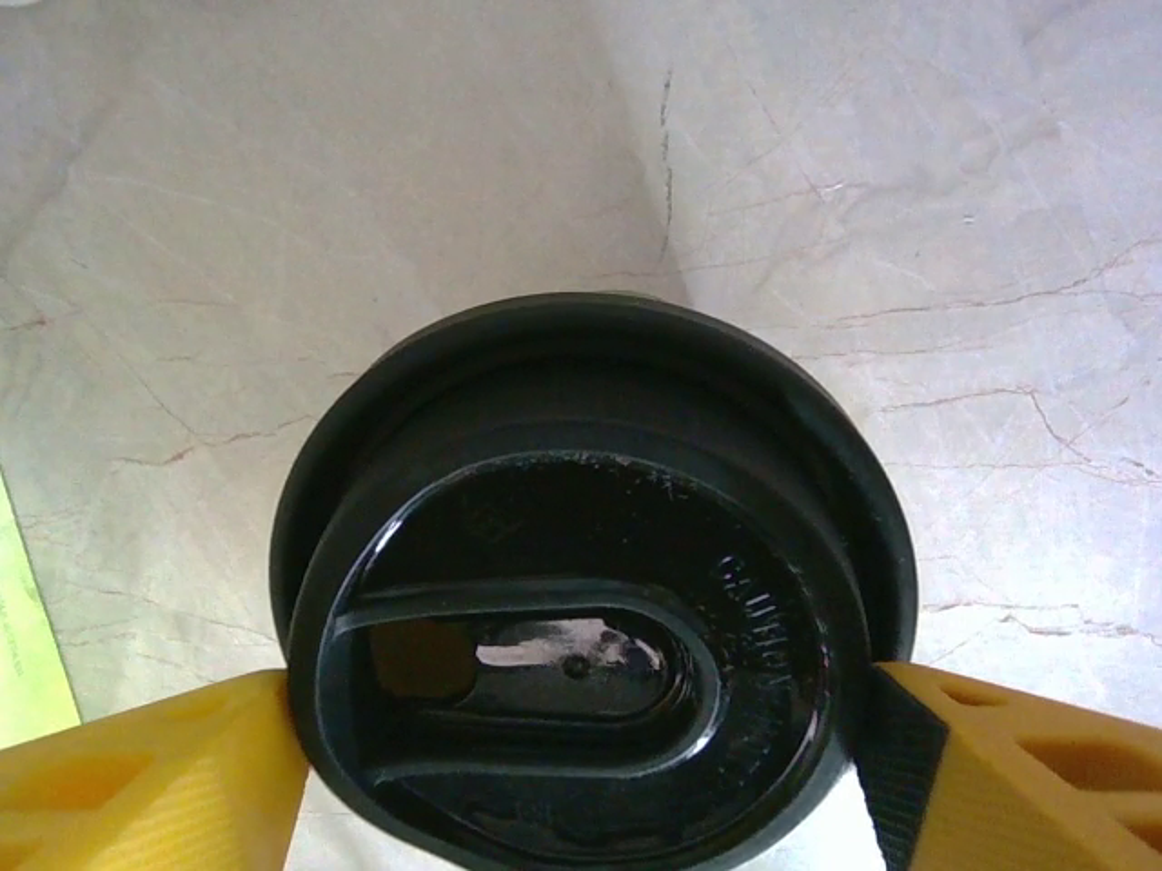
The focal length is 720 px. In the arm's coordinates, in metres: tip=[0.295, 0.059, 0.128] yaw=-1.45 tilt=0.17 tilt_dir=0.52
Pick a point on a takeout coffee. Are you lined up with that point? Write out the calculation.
Takeout coffee: at (590, 528)
Spot straight below the gripper: (583, 706)
Gap right in the picture ≈ 0.001 m
Gap up in the picture ≈ 0.027 m
Picture right, in the arm's axes = (cos(yaw), sin(yaw)) = (cos(-1.45), sin(-1.45)) = (0.121, -0.993)
Picture up, in the arm's axes = (-sin(yaw), cos(yaw)) = (0.993, 0.121)
Move = gap right · picture right + gap up · picture up = 0.001 · (0.121, -0.993) + 0.027 · (0.993, 0.121) = (0.027, 0.002) m
Goal = tip + move = (0.295, 0.059) + (0.027, 0.002) = (0.322, 0.061) m
Distance to move = √(0.027² + 0.002²) = 0.027 m
Lined up (within 0.02 m)? 0.027 ≥ 0.02, so no
